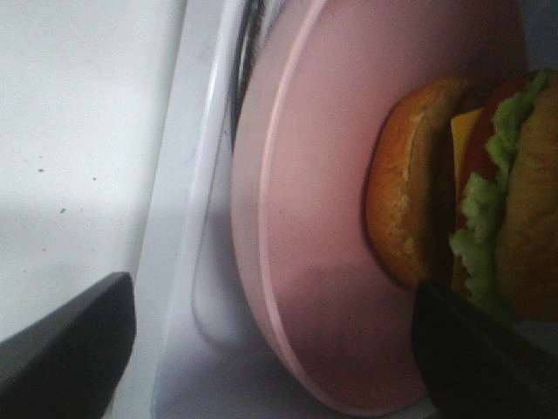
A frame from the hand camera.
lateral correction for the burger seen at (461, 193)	right
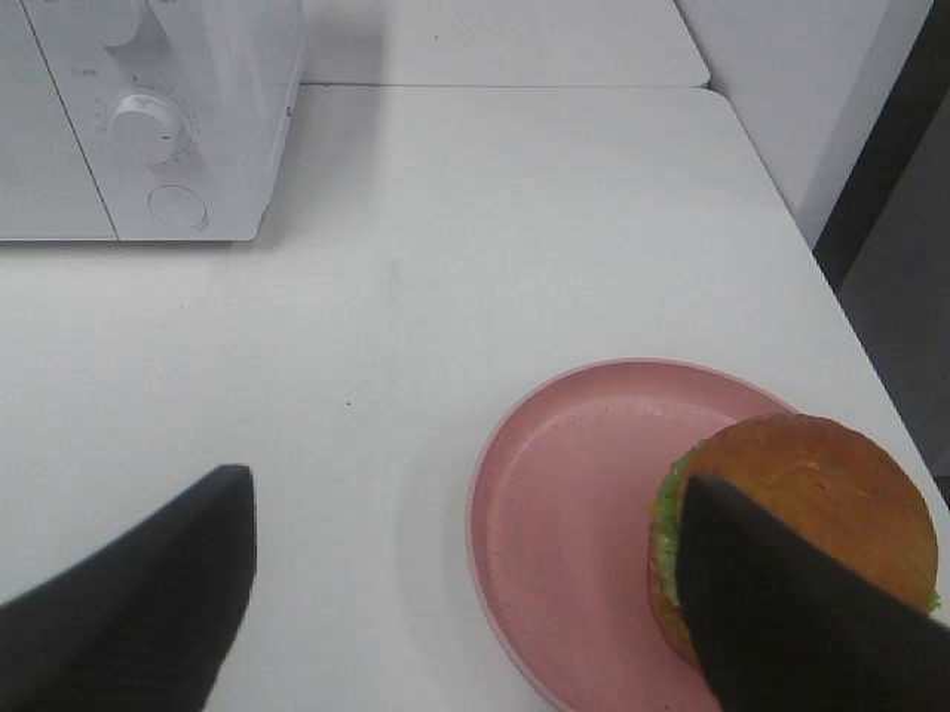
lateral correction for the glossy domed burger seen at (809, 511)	right
